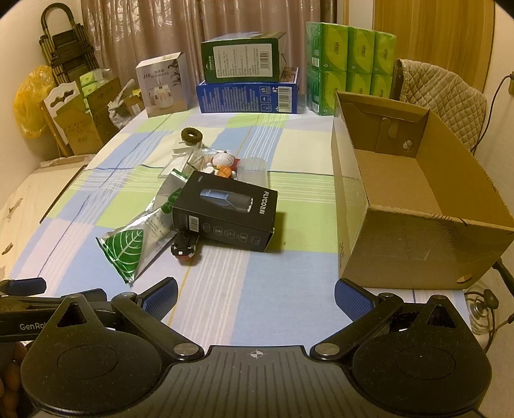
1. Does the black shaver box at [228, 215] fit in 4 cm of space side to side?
No
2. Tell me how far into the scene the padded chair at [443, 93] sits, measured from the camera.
Approx. 52.7 cm
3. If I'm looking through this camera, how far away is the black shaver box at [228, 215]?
Approx. 28.7 cm
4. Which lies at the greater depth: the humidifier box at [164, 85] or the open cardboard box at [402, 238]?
The humidifier box
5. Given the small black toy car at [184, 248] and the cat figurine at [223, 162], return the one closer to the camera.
The small black toy car
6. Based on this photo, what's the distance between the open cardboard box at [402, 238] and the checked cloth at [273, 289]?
Approx. 15.5 cm
